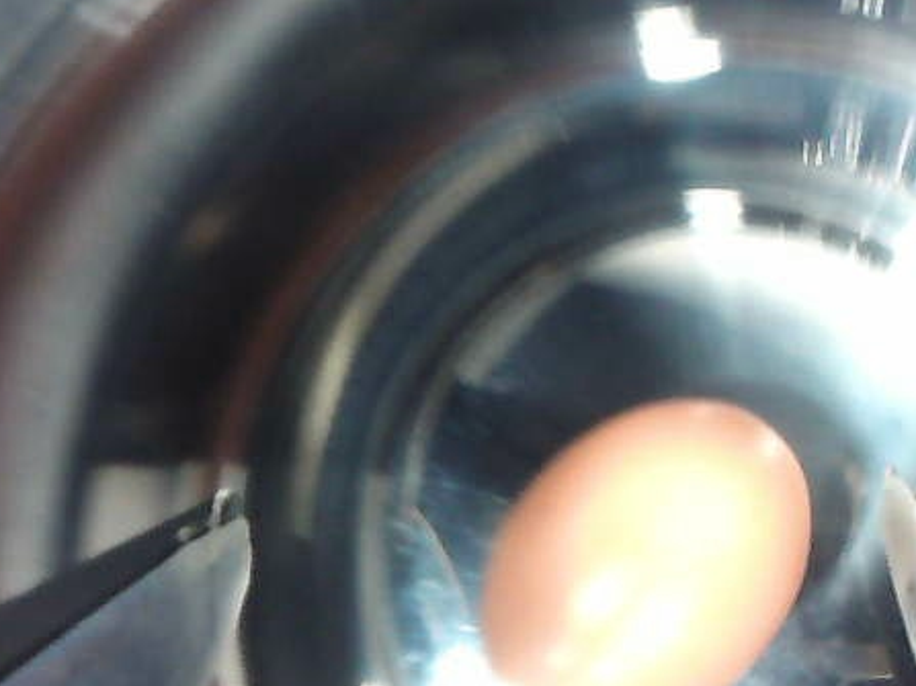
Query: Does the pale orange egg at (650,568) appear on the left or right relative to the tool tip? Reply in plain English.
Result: With respect to the fingers, the pale orange egg at (650,568) is located on the right.
